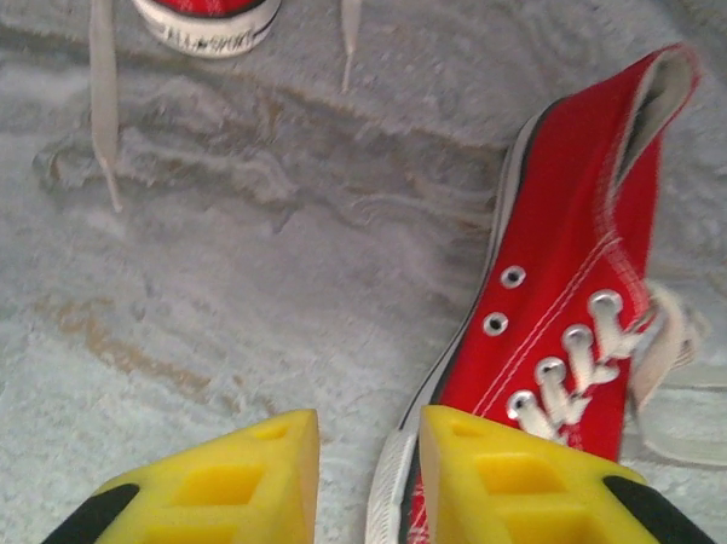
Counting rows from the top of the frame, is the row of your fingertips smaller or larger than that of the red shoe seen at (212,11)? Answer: Larger.
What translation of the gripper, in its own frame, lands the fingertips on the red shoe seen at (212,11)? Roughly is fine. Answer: 2 inches left, 3 inches up, 5 inches forward.
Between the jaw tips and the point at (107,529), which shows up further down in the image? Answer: The point at (107,529).
